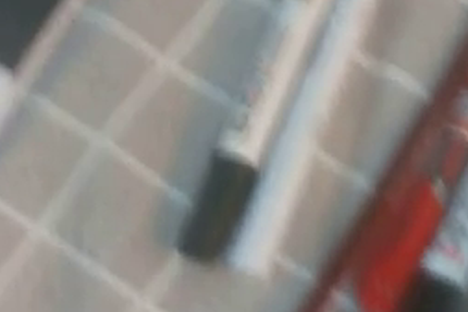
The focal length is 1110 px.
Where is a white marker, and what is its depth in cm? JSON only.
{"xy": [243, 148], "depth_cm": 37.9}
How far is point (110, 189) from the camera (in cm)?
39.2
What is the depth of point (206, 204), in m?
0.38
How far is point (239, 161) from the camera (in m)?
0.38
